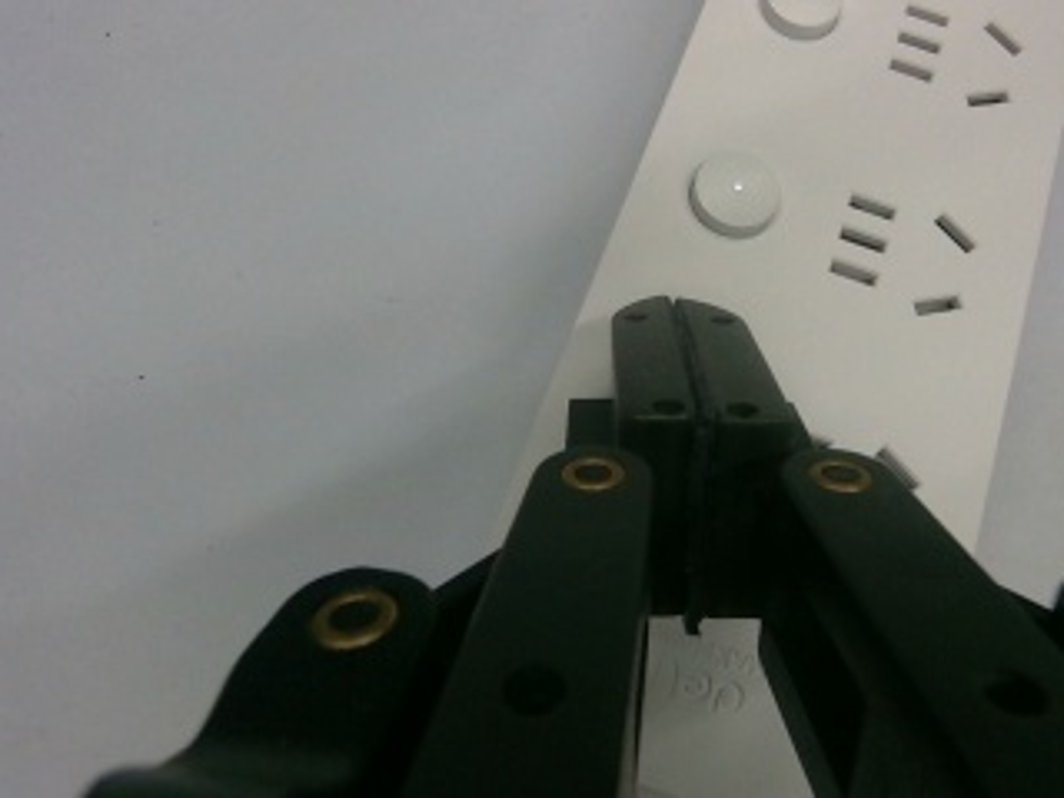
[INFO] the round white button at (733, 187) aperture needed: 15 millimetres
[INFO] camera range to the round white button at (733, 187): 116 millimetres
